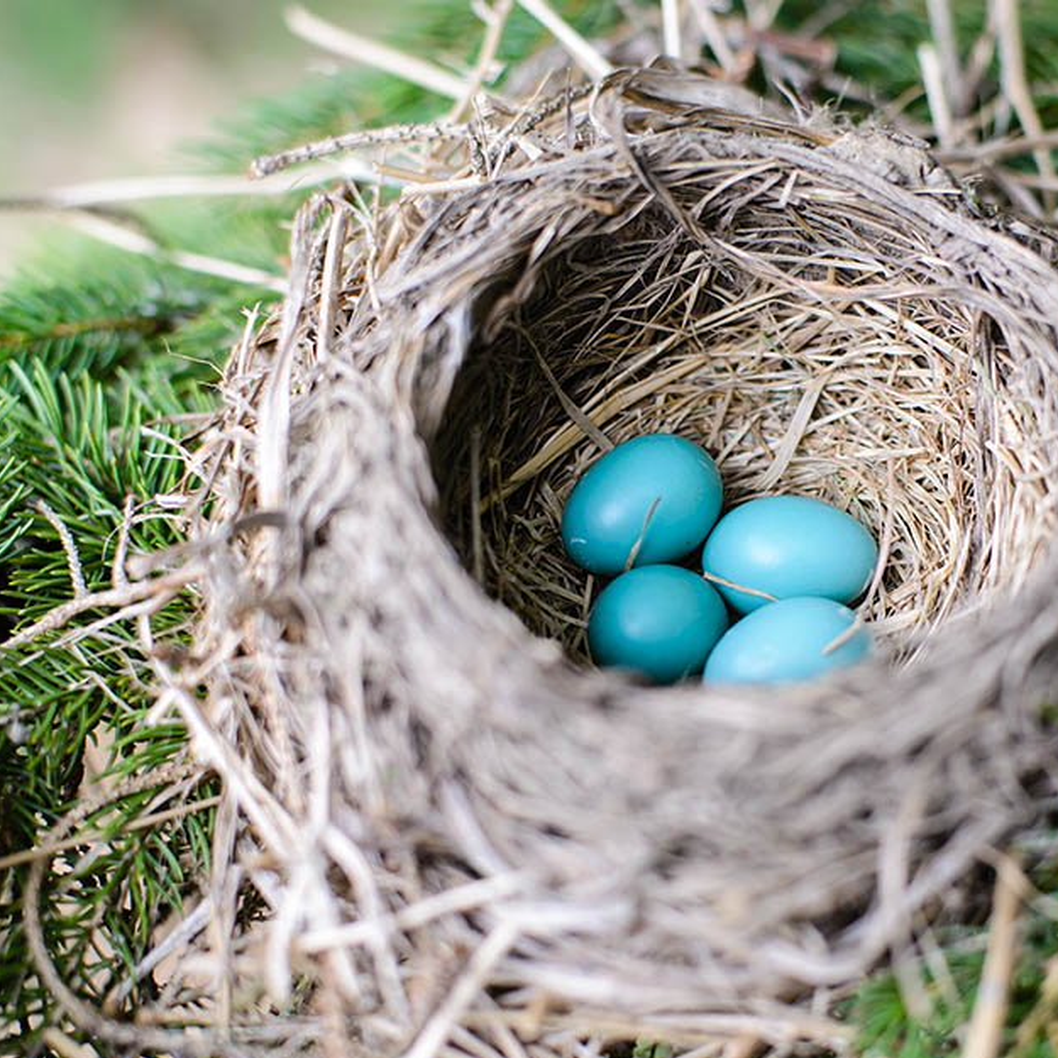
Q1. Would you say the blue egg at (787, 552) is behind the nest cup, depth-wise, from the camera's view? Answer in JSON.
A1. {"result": true}

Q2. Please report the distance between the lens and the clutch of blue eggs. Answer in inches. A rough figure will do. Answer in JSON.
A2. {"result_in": 10}

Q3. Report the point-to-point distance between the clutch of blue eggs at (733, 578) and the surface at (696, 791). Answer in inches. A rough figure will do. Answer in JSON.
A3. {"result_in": 4}

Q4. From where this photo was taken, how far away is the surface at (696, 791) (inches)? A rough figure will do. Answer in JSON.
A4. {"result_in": 6}

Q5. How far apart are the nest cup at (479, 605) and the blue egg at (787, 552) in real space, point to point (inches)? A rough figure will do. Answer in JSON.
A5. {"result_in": 3}

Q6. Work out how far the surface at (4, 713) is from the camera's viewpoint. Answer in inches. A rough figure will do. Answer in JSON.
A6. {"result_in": 7}

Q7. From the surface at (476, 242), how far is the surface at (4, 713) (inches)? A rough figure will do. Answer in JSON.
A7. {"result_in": 4}

